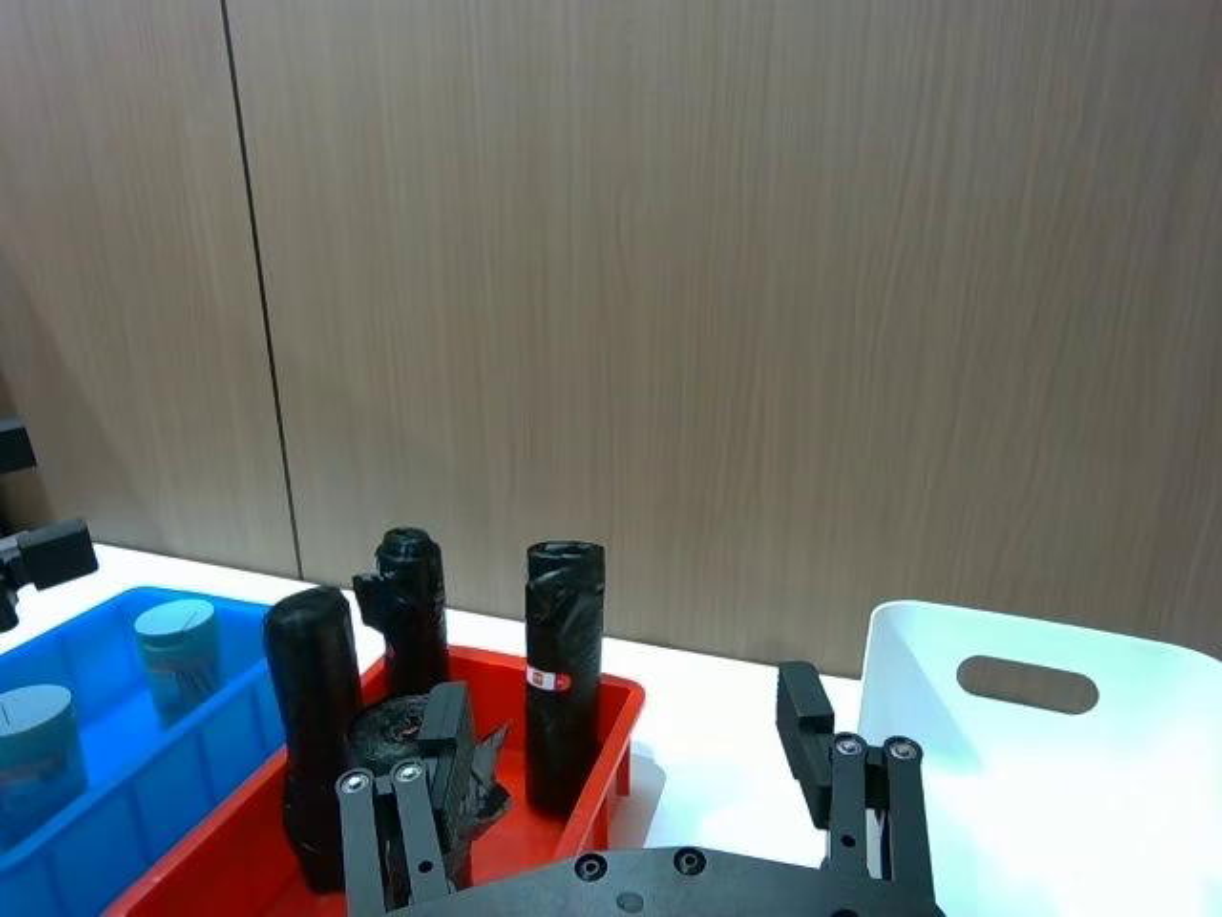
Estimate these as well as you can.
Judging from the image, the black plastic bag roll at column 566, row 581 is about 16.3 cm long.
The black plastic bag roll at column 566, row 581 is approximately 4.1 cm in width.
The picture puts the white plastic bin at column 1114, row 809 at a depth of 44.9 cm.
